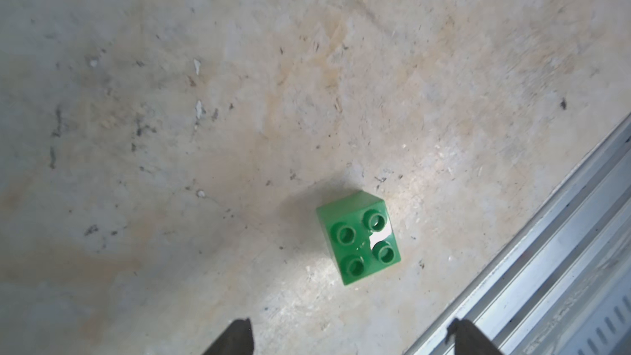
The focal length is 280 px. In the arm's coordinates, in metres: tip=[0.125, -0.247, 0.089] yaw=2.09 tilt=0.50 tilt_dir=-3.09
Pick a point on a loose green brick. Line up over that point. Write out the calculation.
Loose green brick: pixel (358, 239)
Where the gripper would land: (311, 252)
Offset right in the image ≈ 0.017 m
Offset up in the image ≈ 0.016 m
Image right, in the arm's axes = (cos(yaw), sin(yaw)) = (cos(2.09), sin(2.09)) = (-0.496, 0.868)
Image up, in the arm's axes = (-sin(yaw), cos(yaw)) = (-0.868, -0.496)
Move = offset right * image right + offset up * image up = 0.017 * (-0.496, 0.868) + 0.016 * (-0.868, -0.496) = (-0.022, 0.007) m
New position = tip + move = (0.125, -0.247) + (-0.022, 0.007) = (0.103, -0.240) m
Length of the move = sqrt((-0.022)^2 + 0.007^2) = 0.023 m
Lined up to begin with (within 0.02 m)? 0.023 >= 0.02, so no
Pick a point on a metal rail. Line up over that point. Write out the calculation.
Metal rail: pixel (586, 250)
Where the gripper would land: (311, 252)
Offset right in the image ≈ 0.212 m
Offset up in the image ≈ -0.014 m
Image right, in the arm's axes = (cos(yaw), sin(yaw)) = (cos(2.09), sin(2.09)) = (-0.496, 0.868)
Image up, in the arm's axes = (-sin(yaw), cos(yaw)) = (-0.868, -0.496)
Move = offset right * image right + offset up * image up = 0.212 * (-0.496, 0.868) + (-0.014) * (-0.868, -0.496) = (-0.093, 0.191) m
New position = tip + move = (0.125, -0.247) + (-0.093, 0.191) = (0.032, -0.056) m
Length of the move = sqrt((-0.093)^2 + 0.191^2) = 0.212 m
Lined up to begin with (within 0.02 m)? 0.212 >= 0.02, so no
